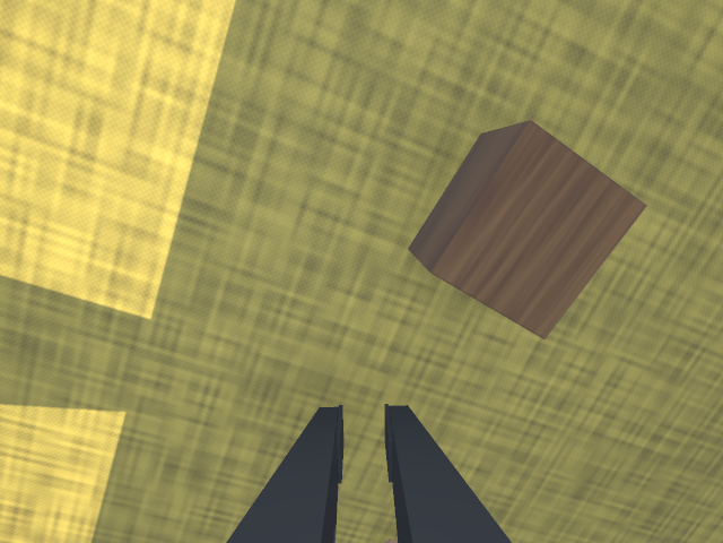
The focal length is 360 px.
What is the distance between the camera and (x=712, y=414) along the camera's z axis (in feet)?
0.440

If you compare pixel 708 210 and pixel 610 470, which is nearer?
pixel 708 210

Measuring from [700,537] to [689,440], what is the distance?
5.4cm

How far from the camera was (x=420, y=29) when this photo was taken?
0.093 meters

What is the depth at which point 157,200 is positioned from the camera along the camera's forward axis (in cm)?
10.0

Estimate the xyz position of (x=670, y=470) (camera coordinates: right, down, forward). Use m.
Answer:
(0.122, 0.078, 0.140)

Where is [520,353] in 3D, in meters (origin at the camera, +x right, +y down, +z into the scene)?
(0.054, 0.028, 0.121)

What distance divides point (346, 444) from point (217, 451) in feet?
0.147

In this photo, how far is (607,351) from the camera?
0.124 metres

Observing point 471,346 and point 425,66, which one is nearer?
point 425,66

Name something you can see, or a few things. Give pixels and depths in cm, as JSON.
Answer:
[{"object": "block", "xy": [524, 225], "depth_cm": 8.0}]

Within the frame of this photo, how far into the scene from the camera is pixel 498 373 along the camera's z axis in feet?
0.403

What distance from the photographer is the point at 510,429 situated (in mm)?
130

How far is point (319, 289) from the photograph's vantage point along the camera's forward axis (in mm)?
110

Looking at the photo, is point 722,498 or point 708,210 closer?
point 708,210

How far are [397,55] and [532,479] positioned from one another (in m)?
0.154

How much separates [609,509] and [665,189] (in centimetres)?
12.6

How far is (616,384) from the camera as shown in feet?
0.418
